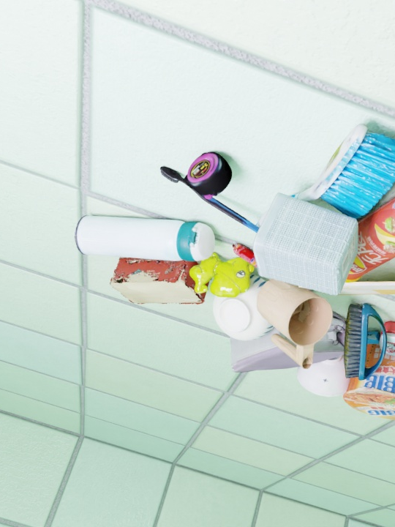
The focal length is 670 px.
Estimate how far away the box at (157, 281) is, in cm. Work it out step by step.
Edges: (114, 289), (203, 294)
True size across the view ≈ 15.8 cm
Apparent size = √((203 − 114)² + (294 − 289)²) = 89 px
Depth = focal length × true size ÷ apparent size = 670 × 15.8 ÷ 89 = 118.9 cm
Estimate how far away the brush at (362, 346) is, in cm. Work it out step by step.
Edges: (368, 303), (363, 379)
True size across the view ≈ 13.2 cm
Apparent size = √((368 − 363)² + (379 − 303)²) = 76 px
Depth = focal length × true size ÷ apparent size = 670 × 13.2 ÷ 76 = 116.4 cm
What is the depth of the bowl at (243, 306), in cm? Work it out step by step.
Edges: (254, 276), (254, 339)
True size across the view ≈ 10.7 cm
Apparent size = 339 − 276 = 63 px
Depth = focal length × true size ÷ apparent size = 670 × 10.7 ÷ 63 = 113.8 cm
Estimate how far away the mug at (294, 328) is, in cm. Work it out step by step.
Edges: (257, 296), (327, 332)
True size across the view ≈ 12.8 cm
Apparent size = √((327 − 257)² + (332 − 296)²) = 79 px
Depth = focal length × true size ÷ apparent size = 670 × 12.8 ÷ 79 = 108.6 cm
